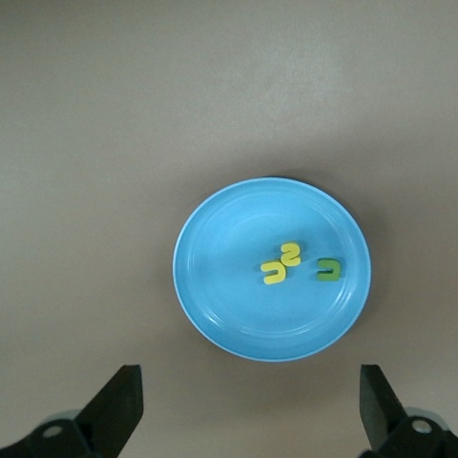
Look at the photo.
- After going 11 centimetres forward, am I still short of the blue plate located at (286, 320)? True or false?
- true
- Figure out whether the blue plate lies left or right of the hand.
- right
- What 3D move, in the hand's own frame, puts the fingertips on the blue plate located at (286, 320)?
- 2.2 centimetres to the right; 5.3 centimetres down; 23.4 centimetres forward
